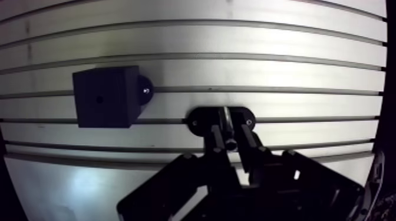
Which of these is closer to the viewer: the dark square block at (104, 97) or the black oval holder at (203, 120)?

dark square block

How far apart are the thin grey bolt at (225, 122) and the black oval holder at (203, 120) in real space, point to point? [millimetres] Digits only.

143

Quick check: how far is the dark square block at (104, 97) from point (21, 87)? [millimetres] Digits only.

220

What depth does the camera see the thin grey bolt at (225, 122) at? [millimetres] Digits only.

192

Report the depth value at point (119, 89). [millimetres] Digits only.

266

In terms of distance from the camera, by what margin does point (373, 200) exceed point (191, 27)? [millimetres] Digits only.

54

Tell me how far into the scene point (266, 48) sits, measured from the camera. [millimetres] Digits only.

316

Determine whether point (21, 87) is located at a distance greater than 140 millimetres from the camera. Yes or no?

yes

